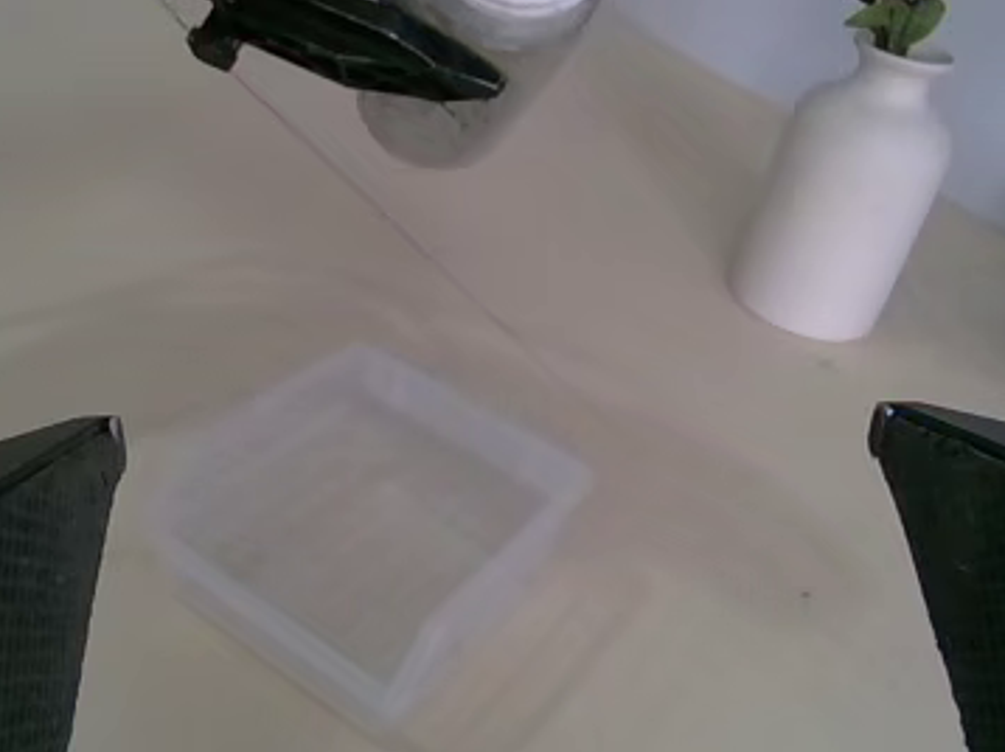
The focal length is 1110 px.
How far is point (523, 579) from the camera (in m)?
0.381
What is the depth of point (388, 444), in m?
0.425
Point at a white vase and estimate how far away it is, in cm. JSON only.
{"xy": [835, 203], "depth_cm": 53.4}
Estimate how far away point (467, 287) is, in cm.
54.0
